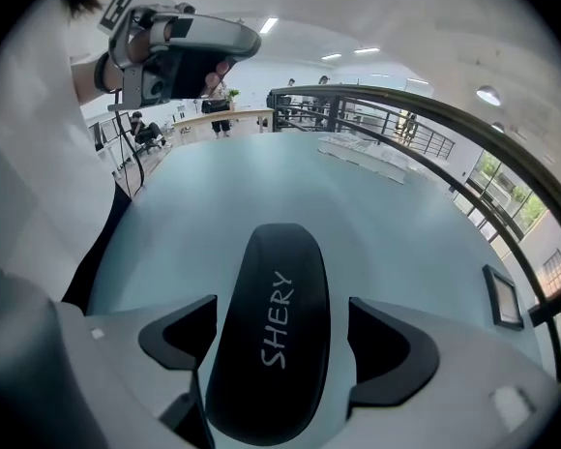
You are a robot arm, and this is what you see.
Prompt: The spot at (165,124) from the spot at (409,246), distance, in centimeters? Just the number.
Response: 674.2

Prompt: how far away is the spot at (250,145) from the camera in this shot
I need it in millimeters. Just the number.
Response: 415

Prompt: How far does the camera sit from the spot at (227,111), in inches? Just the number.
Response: 58.4

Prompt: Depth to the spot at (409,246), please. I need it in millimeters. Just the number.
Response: 165

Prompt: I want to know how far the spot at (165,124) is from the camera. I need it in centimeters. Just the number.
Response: 383.6

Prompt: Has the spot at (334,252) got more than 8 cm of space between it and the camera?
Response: yes

